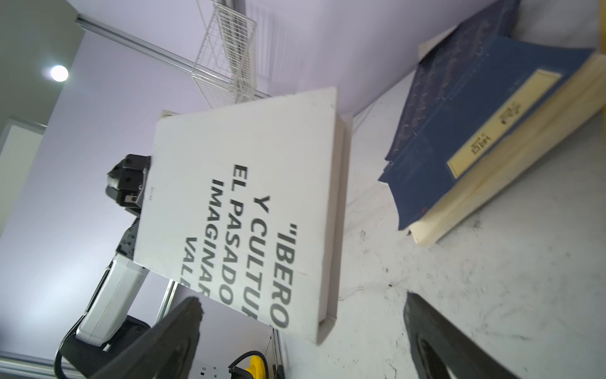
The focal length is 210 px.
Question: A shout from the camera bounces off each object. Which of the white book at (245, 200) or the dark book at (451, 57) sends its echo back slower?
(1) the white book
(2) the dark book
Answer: 2

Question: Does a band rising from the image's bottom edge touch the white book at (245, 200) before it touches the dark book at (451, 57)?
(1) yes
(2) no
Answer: 1

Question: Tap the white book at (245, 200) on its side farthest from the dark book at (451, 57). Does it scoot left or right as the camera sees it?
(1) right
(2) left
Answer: 1

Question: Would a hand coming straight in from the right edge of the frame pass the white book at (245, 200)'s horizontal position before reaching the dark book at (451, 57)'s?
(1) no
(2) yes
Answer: 1

